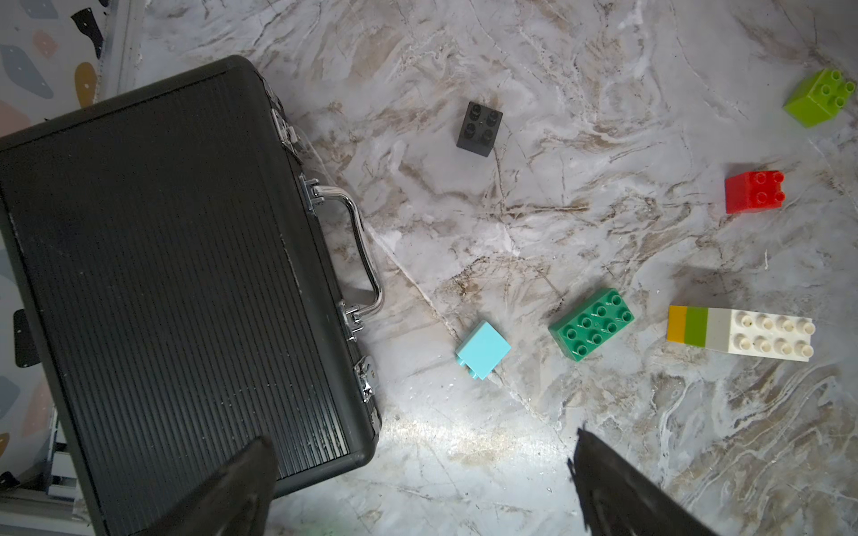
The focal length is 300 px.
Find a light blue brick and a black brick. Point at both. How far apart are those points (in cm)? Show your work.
Light blue brick: at (483, 349), depth ≈ 26.6 cm
Black brick: at (479, 128), depth ≈ 26.8 cm
Difference in the image plane ≈ 18.3 cm
Depth difference = 26.8 - 26.6 = 0.2 cm
Total distance = sqrt(difference in the image plane^2 + depth difference^2) = sqrt(18.3^2 + 0.2^2) = 18.3 cm
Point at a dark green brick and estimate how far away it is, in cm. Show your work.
Position in the image: (592, 323)
Opposite edges: (560, 347), (623, 300)
Apparent span = sqrt((623 - 560)^2 + (347 - 300)^2) = 79 px
Physical span ≈ 6.8 cm
Depth = focal length * physical span / apparent span = 300 * 6.8 / 79 = 25.8 cm
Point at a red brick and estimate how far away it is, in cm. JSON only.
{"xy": [754, 191], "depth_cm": 27.2}
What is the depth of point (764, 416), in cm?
28.8
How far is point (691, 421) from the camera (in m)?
0.285
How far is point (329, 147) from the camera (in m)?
0.282
